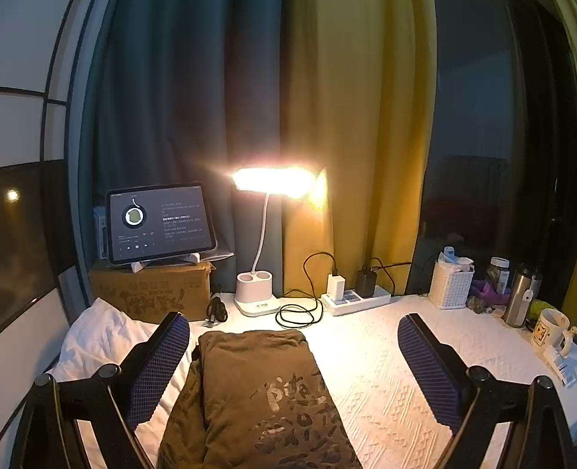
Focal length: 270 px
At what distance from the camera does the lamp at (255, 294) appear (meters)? 0.641 metres
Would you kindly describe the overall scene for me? A white-covered surface stands in front of blue and yellow curtains, with a dark window to the right. A bright lamp lights the middle, near a tablet-like screen propped on a cardboard box. A folded brown fabric item lies in front, and various containers are gathered on the right.
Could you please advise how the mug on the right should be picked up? By its handle, keeping it upright.
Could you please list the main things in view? There are curtains, a lamp, a screen on a cardboard box, a power strip with cables, a folded brown fabric item, a white basket, bottles and a mug, with black gripper fingers at the lower edges.
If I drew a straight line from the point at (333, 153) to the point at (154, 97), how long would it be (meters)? 0.448 metres
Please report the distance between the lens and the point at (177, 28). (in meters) 0.458 metres
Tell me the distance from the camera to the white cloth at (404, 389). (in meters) 0.380 metres
